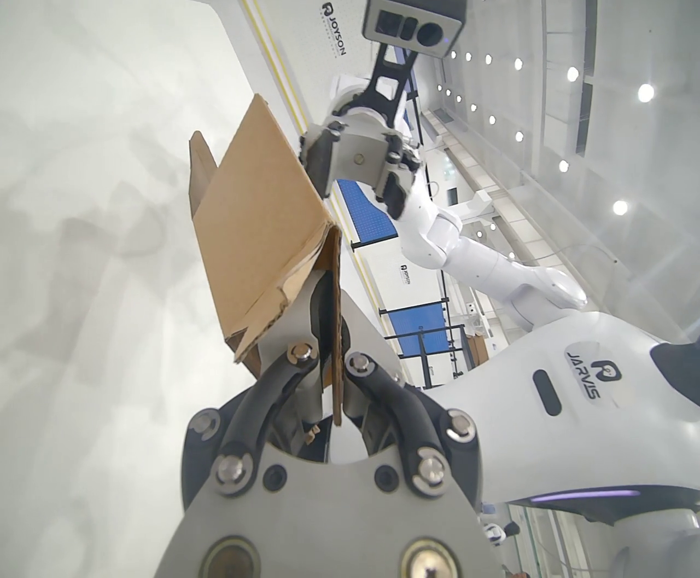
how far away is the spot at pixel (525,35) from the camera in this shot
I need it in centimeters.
380 centimetres
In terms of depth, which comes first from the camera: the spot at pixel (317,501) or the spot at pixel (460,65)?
the spot at pixel (317,501)
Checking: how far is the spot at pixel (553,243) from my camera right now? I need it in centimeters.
472 centimetres
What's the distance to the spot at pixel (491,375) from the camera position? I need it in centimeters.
46 centimetres
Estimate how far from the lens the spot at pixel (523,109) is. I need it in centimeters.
446 centimetres
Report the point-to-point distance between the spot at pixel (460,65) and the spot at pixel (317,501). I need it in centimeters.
810 centimetres
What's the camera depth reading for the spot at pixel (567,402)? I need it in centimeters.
33 centimetres
